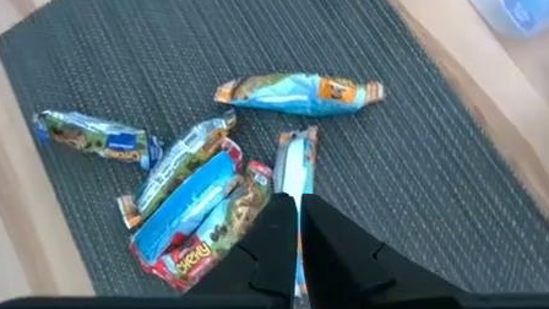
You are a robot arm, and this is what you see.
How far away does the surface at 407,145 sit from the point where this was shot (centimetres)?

32.6 cm.

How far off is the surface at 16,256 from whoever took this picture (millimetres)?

375 mm.

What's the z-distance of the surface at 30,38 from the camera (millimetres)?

408 mm.

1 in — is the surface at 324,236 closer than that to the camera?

No.

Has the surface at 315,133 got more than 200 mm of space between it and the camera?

Yes.

